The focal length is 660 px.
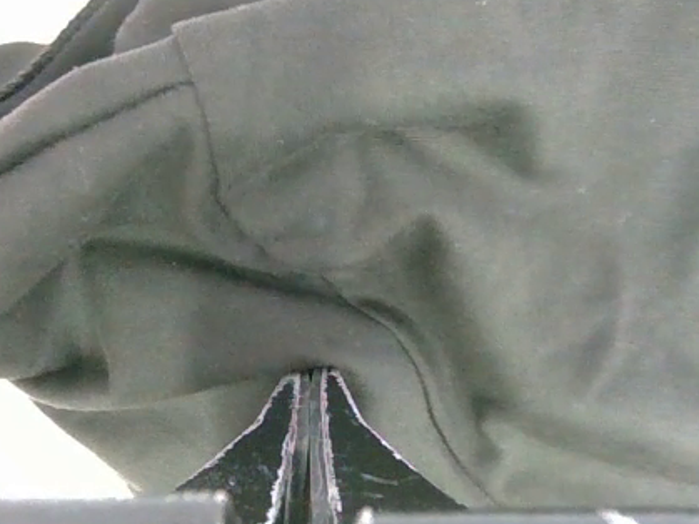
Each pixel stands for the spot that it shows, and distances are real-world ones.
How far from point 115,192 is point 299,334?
4.6 centimetres

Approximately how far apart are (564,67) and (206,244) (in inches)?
3.01

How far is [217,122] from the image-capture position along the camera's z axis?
118 mm

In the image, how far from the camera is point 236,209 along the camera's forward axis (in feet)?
0.416

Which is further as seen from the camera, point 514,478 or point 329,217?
point 514,478

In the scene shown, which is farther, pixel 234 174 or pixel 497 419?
pixel 497 419

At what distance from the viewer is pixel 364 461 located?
8.8 cm

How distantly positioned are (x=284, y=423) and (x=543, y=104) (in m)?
0.076

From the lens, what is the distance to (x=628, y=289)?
14.9 centimetres

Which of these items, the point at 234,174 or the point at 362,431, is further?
the point at 234,174

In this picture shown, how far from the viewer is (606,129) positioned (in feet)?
0.442

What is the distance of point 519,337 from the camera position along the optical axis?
0.145m

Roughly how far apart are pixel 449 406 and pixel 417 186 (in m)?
0.055

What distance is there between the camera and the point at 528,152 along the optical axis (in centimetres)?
13.2

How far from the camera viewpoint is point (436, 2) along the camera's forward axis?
0.388 ft

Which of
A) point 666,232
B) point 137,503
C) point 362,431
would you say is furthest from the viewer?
point 666,232

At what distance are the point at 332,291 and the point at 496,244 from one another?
0.035 m

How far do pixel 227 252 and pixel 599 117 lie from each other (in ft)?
0.258

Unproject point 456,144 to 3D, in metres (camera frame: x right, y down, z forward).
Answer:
(0.021, -0.023, 0.131)

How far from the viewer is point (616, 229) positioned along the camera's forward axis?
5.69 inches

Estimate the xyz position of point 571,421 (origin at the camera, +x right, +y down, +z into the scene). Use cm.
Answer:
(5.2, 3.8, 15.4)

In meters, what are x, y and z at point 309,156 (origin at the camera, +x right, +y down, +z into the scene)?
(-0.008, -0.020, 0.127)

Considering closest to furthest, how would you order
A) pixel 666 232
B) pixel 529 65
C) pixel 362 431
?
pixel 362 431 < pixel 529 65 < pixel 666 232
